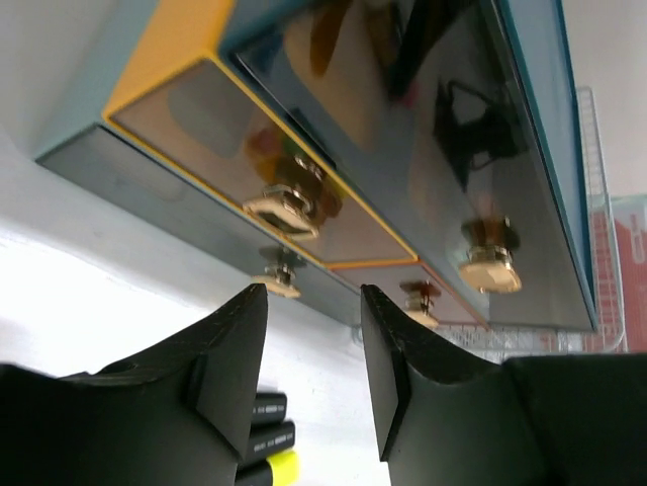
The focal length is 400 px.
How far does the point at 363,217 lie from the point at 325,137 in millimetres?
61

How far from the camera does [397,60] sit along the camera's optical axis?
0.110 m

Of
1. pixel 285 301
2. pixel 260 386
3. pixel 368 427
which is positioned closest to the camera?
pixel 260 386

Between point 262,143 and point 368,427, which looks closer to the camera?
point 262,143

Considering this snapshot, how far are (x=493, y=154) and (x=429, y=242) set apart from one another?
0.079 meters

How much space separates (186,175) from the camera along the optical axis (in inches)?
7.33

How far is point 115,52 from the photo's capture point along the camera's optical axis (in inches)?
7.56

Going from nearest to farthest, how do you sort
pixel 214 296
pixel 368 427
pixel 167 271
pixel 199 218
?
pixel 199 218
pixel 167 271
pixel 214 296
pixel 368 427

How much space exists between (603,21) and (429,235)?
37.7 cm

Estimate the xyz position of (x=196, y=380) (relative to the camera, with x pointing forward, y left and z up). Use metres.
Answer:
(0.072, 0.024, -0.024)

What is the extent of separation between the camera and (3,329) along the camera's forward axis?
194 mm

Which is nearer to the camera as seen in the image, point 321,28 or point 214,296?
point 321,28

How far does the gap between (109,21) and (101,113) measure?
0.421ft

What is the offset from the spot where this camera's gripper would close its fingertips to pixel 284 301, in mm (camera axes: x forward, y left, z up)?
(213, 32, -32)

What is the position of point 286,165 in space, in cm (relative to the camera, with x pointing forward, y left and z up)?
(16.8, 1.7, 3.5)

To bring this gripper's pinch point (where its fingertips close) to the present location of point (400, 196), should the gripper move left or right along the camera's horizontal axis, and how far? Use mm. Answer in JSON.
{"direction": "right", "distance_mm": 39}

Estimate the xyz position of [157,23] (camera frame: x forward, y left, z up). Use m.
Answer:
(0.166, 0.072, 0.095)

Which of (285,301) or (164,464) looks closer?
(164,464)

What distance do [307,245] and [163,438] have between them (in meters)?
0.188

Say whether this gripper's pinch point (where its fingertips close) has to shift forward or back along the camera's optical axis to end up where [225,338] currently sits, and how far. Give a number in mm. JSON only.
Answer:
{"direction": "back", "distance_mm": 58}

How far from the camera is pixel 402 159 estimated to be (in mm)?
152

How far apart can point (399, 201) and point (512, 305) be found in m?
0.158

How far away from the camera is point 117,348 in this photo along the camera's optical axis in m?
0.238

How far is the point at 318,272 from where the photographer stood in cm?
28.9

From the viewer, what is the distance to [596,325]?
0.949 ft

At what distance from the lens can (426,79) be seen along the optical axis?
11.5 centimetres

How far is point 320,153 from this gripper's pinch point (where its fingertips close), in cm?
5.4
